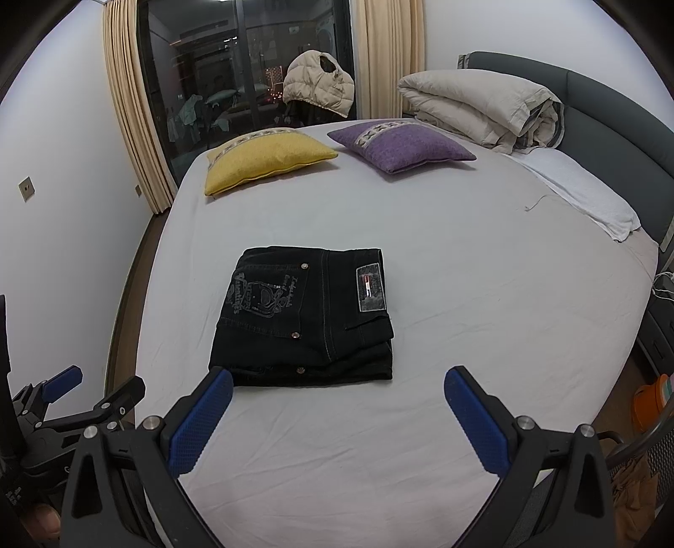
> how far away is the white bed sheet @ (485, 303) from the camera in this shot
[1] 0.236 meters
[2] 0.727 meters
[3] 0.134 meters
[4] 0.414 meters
[4] 0.414 meters
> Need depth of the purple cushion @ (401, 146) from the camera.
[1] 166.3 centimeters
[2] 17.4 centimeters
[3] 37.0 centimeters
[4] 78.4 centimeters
[4] 78.4 centimeters
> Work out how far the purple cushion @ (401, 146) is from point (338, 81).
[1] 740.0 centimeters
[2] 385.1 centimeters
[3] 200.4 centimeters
[3] 200.4 centimeters
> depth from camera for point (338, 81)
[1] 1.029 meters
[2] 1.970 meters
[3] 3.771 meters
[2] 1.970 meters
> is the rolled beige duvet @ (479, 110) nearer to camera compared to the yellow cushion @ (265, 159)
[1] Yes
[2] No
[2] No
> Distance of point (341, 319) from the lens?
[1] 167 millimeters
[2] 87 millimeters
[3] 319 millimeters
[3] 319 millimeters
